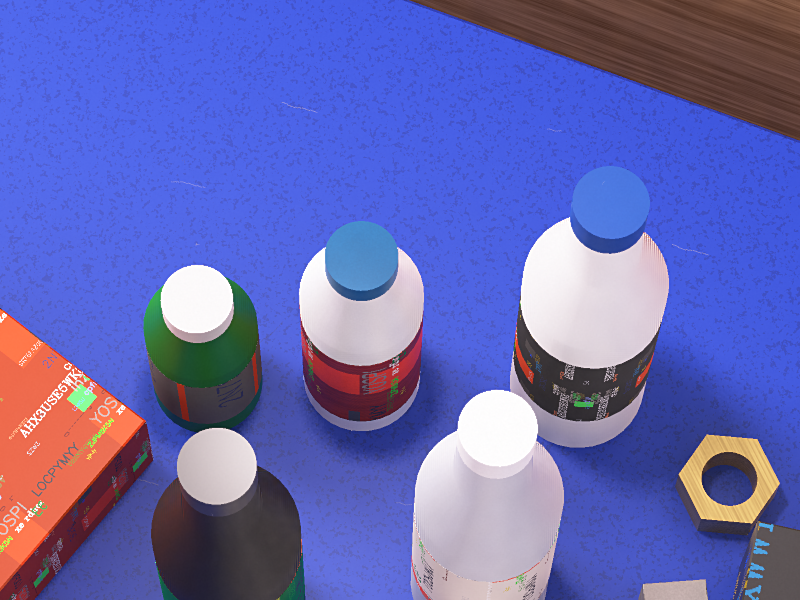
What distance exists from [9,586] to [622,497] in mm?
275

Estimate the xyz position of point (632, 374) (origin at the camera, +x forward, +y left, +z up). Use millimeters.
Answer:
(1487, -98, -31)

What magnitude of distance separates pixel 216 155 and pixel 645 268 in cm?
27.3

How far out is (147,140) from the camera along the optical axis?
63.53 inches

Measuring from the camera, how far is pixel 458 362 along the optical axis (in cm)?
158.0

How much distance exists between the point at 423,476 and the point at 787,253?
0.874 ft

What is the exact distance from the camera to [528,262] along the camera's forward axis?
4.744 ft

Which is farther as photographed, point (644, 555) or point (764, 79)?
point (764, 79)

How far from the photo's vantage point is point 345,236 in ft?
4.692

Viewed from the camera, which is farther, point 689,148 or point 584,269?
point 689,148

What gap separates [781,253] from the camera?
1.599 meters

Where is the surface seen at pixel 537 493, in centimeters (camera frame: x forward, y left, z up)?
(138.7, -5.4, -7.6)

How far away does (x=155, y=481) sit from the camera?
61.46 inches

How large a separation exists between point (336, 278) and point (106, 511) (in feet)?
0.632

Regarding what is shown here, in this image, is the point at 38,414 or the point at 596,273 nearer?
the point at 596,273

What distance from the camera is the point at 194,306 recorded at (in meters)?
1.468

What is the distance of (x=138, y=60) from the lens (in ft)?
5.336

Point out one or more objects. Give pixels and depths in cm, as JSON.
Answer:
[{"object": "bottle", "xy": [487, 507], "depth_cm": 137.5}]
